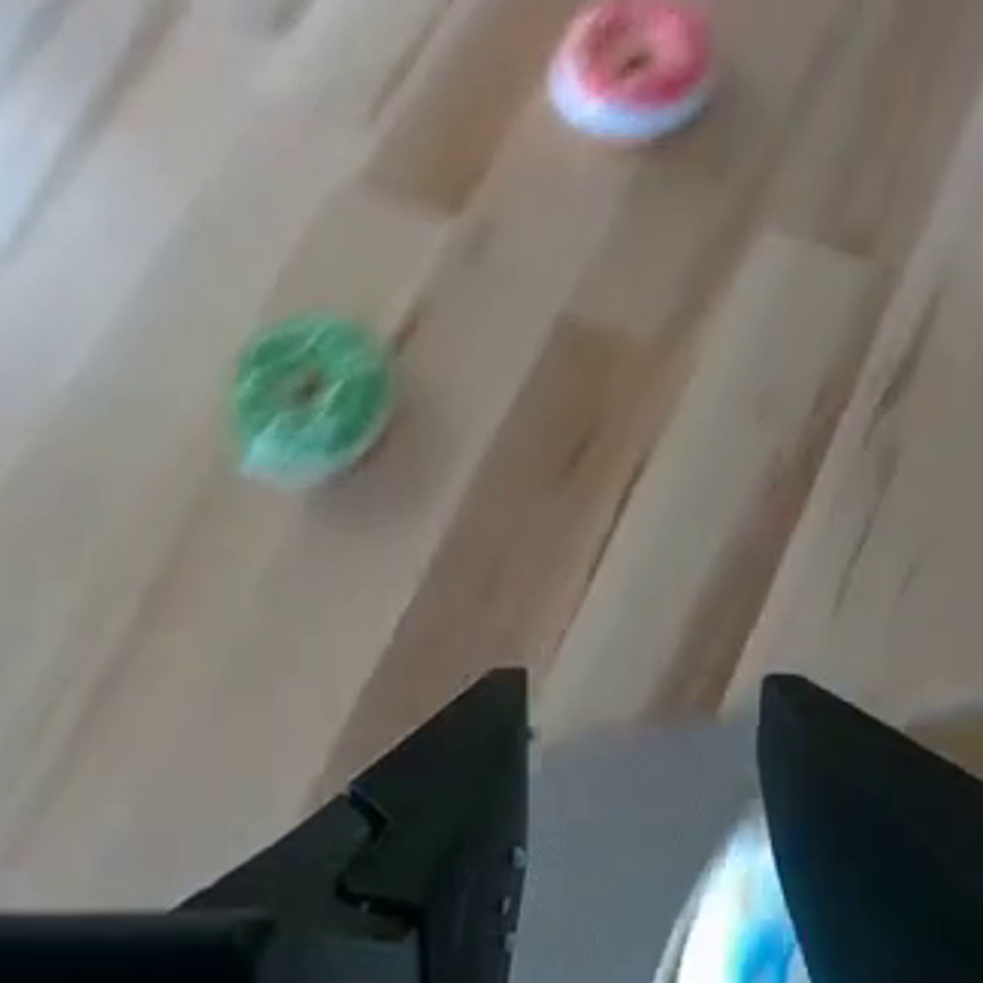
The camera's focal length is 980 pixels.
Prompt: What depth would a depth sensor at the camera report for the mini green donut located at [313, 373]? Give it in cm. Digits only.
Response: 27.5

Prompt: To pick up the mini green donut located at [313, 373], how wide is it across? Give it in cm. Digits only.
Response: 4.4

